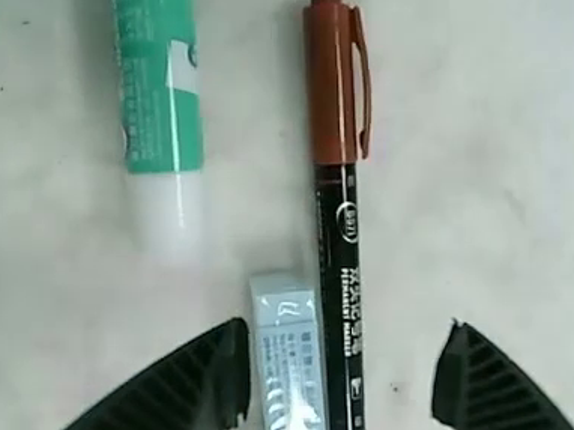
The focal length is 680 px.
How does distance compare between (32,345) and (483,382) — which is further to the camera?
(32,345)

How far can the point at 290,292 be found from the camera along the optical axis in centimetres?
17.3

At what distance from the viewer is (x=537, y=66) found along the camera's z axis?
18.4 centimetres

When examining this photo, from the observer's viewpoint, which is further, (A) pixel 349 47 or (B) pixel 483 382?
(A) pixel 349 47

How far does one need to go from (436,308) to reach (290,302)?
1.81 inches

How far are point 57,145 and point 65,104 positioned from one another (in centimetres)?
1.1

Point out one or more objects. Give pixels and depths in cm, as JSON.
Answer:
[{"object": "brown pen", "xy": [340, 238], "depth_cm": 17.8}, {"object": "small eraser", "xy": [286, 394], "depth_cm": 17.5}, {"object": "green-and-white glue stick", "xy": [152, 102], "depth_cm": 16.1}]

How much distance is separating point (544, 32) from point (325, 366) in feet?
0.35

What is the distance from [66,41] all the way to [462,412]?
0.428ft

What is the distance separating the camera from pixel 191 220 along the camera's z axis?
0.552 ft

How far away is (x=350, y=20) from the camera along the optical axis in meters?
0.17

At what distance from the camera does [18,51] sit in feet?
0.56

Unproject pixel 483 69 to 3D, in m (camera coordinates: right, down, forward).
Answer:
(0.053, -0.039, 0.183)

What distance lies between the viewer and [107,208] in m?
0.18

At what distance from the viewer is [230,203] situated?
182mm

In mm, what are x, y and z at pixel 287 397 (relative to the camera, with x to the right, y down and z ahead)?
(0, 48, 176)

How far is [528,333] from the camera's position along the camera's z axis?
19.5 cm
